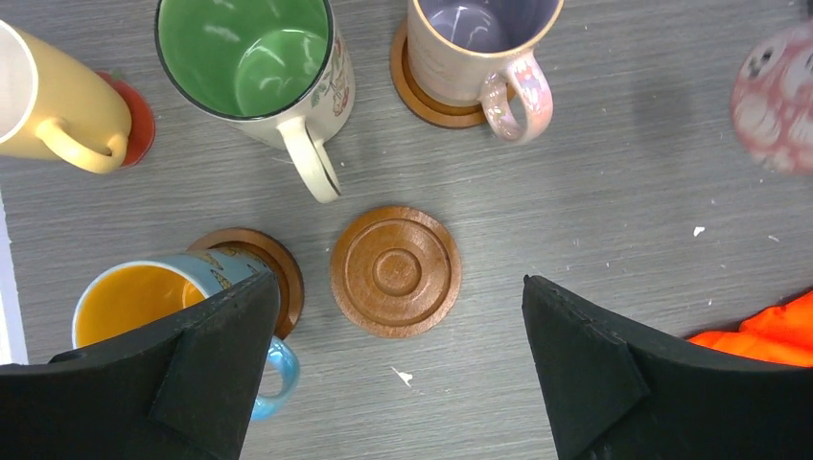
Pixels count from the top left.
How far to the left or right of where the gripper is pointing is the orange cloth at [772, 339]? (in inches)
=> 12.0 inches to the right.
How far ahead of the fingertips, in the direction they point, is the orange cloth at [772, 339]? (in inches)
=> 2.6 inches more.
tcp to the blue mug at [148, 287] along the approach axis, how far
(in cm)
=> Around 6.4 centimeters forward.
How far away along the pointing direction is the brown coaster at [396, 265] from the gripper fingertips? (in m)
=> Estimated 0.118 meters.
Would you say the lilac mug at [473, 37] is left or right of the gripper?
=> The lilac mug at [473, 37]? right.
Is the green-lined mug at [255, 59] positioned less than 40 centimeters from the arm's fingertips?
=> Yes.
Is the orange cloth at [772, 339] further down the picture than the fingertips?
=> Yes.
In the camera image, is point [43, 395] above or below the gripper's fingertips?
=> In the camera image, point [43, 395] is below the gripper's fingertips.
